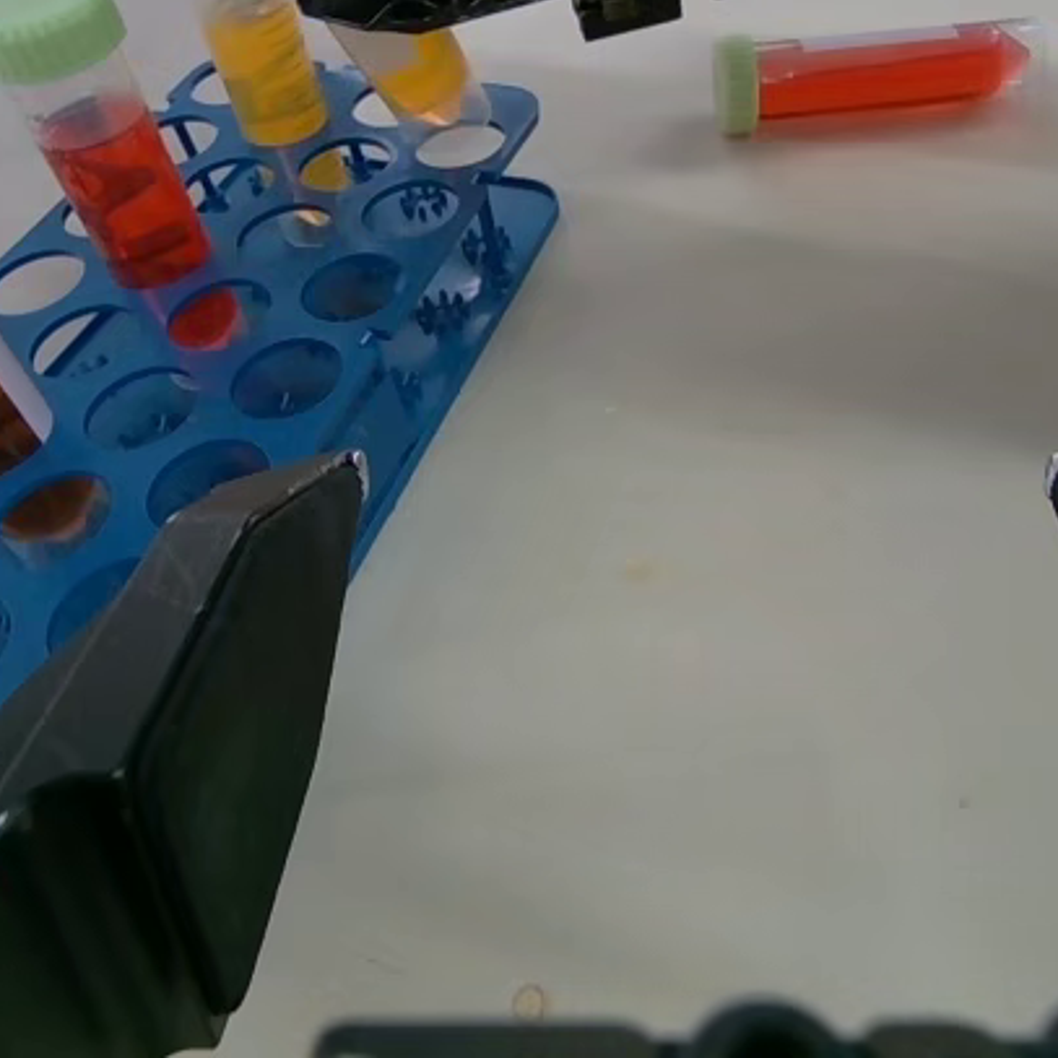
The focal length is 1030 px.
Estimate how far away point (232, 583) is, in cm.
7.0
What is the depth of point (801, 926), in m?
0.200
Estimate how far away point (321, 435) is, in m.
0.241
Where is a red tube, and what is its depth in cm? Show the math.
Pixel: (872, 74)
Edge pixels: (717, 88), (1025, 69)
Size in pixels = sqrt((1025 - 717)^2 + (88 - 69)^2) = 309 px
Actual size: about 11.2 cm
Depth = focal length * actual size / size in pixels = 1030 * 11.2 / 309 = 37.3 cm
